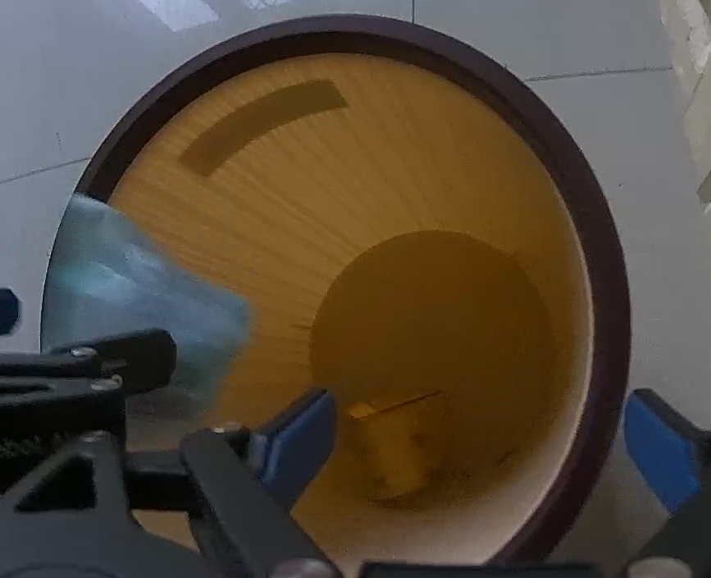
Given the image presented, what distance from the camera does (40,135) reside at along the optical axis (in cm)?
65.9

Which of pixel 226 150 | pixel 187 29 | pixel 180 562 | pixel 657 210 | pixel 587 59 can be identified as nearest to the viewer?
pixel 180 562

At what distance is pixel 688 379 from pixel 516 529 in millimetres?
252

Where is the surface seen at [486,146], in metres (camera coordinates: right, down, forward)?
(0.056, -0.062, 0.255)

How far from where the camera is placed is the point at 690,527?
0.060 metres

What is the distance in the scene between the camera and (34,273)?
2.033ft

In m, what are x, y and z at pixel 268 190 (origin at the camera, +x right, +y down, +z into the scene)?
(-0.050, -0.054, 0.341)

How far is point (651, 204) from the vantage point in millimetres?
411

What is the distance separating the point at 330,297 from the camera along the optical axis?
44.7 cm

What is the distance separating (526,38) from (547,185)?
32.0 cm

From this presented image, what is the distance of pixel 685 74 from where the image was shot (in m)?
0.345

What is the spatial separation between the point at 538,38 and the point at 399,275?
238 mm

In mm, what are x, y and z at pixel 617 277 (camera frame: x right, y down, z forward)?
(85, -3, 187)

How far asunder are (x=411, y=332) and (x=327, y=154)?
0.157 metres

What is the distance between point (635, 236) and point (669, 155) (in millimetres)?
72

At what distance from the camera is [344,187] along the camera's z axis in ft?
1.182

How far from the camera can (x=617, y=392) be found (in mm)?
182

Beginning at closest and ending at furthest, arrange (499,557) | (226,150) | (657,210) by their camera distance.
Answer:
(499,557) < (226,150) < (657,210)

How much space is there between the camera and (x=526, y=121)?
20.1 centimetres

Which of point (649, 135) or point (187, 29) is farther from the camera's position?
point (187, 29)

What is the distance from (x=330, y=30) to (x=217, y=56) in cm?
5.3

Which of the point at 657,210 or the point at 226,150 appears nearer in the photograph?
the point at 226,150

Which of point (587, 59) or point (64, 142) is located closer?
point (587, 59)
